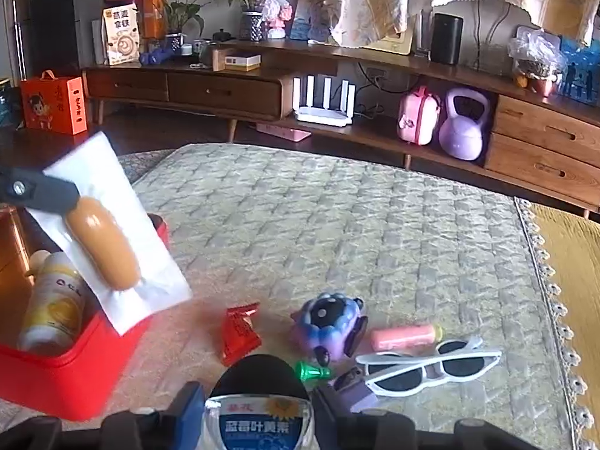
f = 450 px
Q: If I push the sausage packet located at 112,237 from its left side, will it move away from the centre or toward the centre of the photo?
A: Toward the centre
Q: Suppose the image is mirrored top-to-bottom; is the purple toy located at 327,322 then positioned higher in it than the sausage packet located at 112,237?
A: Yes
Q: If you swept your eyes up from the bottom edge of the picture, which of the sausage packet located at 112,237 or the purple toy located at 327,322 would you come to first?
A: The purple toy
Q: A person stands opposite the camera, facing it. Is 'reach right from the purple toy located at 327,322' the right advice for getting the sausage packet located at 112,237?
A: Yes
